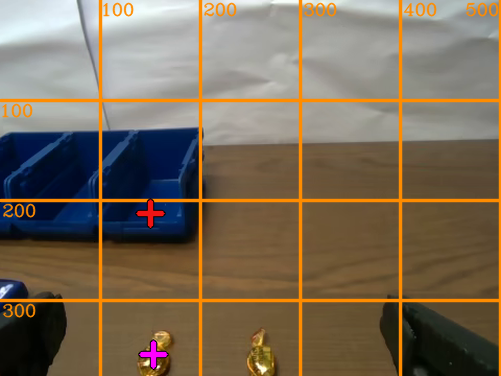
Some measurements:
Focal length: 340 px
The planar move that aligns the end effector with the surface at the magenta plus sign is 2 inches left and 6 inches down.
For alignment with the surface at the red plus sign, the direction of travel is left.
